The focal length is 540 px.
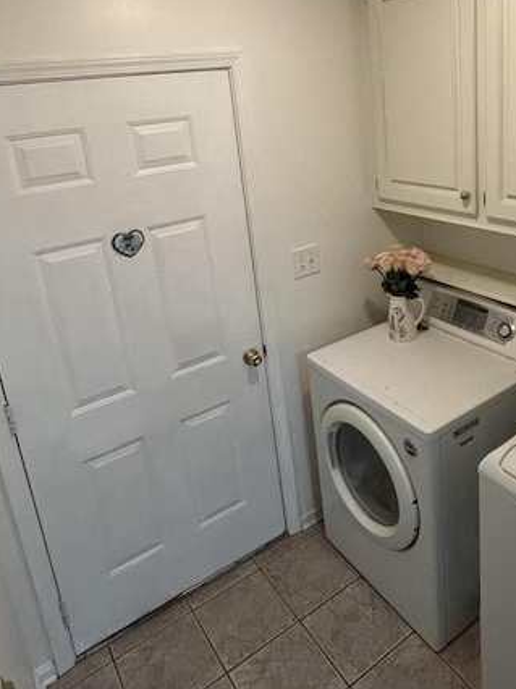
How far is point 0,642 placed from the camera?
4.92ft

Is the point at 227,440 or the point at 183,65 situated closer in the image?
the point at 183,65

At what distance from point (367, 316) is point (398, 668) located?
122 centimetres

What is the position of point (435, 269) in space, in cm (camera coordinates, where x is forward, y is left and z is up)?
(220, -75, 33)

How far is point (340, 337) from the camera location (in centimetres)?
234

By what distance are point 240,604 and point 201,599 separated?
0.16 meters

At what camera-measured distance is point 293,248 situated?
2.09 metres

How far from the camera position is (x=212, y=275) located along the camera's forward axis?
1964 mm

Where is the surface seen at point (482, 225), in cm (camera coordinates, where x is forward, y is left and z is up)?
(174, -77, 41)

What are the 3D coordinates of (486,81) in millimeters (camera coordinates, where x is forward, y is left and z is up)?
(1502, -715, 825)

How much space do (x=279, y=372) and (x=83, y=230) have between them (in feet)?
3.07

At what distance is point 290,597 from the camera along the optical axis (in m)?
2.31

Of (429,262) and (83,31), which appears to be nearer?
(83,31)

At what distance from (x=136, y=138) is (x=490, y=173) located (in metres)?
1.15

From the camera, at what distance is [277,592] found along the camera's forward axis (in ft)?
7.66

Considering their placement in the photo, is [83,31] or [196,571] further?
[196,571]

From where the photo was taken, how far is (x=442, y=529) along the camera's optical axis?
5.86 feet

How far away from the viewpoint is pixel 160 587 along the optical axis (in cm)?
231

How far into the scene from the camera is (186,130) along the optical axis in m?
1.73

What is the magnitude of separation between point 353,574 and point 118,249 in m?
1.56

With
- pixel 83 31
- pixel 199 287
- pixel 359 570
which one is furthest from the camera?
pixel 359 570

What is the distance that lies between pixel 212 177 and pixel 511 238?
1162 mm

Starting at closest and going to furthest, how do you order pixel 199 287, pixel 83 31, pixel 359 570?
pixel 83 31 → pixel 199 287 → pixel 359 570
